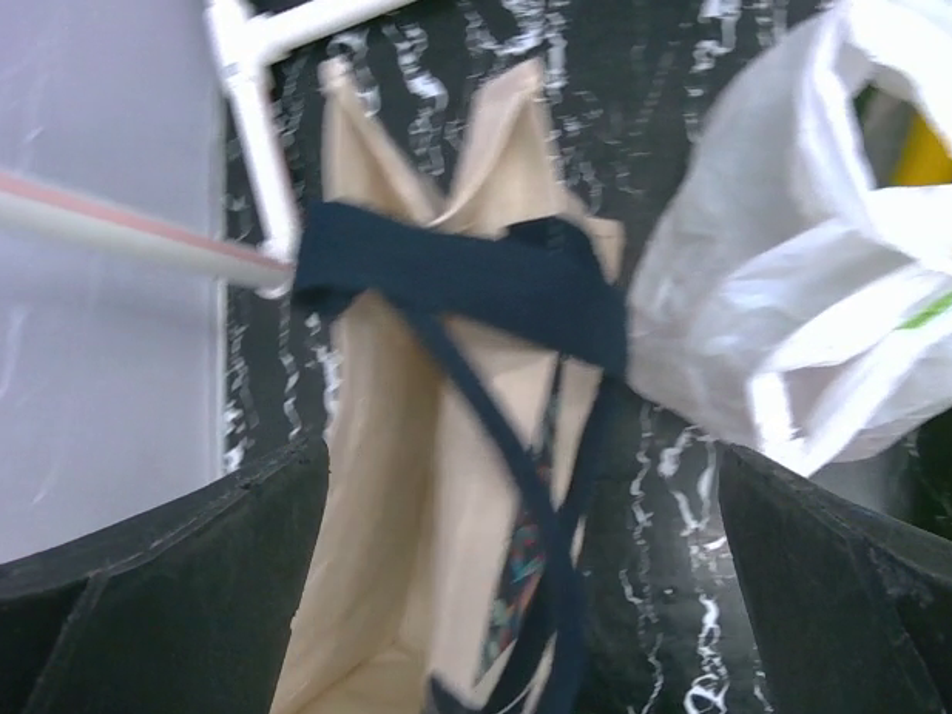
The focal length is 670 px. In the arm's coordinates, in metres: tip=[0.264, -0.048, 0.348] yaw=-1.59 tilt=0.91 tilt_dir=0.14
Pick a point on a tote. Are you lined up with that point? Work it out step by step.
Tote: at (449, 582)
Spot straight below the gripper: (623, 411)
Gap right in the picture ≈ -0.052 m
Gap up in the picture ≈ -0.059 m
Picture right, in the arm's axes = (cos(yaw), sin(yaw)) = (cos(-1.59), sin(-1.59)) = (-0.019, -1.000)
Picture up, in the arm's axes = (-sin(yaw), cos(yaw)) = (1.000, -0.019)
Move = gap right × picture right + gap up × picture up = -0.052 × (-0.019, -1.000) + (-0.059) × (1.000, -0.019) = (-0.058, 0.053) m
New position = tip + move = (0.264, -0.048) + (-0.058, 0.053) = (0.206, 0.005) m
Length of the move = √((-0.058)² + 0.053²) = 0.079 m
Lined up (within 0.02 m)? 0.079 ≥ 0.02, so no
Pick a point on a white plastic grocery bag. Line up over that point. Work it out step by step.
White plastic grocery bag: at (830, 292)
Spot straight below the gripper: (623, 411)
Gap right in the picture ≈ 0.096 m
Gap up in the picture ≈ 0.054 m
Picture right, in the arm's axes = (cos(yaw), sin(yaw)) = (cos(-1.59), sin(-1.59)) = (-0.019, -1.000)
Picture up, in the arm's axes = (-sin(yaw), cos(yaw)) = (1.000, -0.019)
Move = gap right × picture right + gap up × picture up = 0.096 × (-0.019, -1.000) + 0.054 × (1.000, -0.019) = (0.052, -0.097) m
New position = tip + move = (0.264, -0.048) + (0.052, -0.097) = (0.316, -0.145) m
Length of the move = √(0.052² + (-0.097)²) = 0.110 m
Lined up already (within 0.02 m)? 0.110 ≥ 0.02, so no
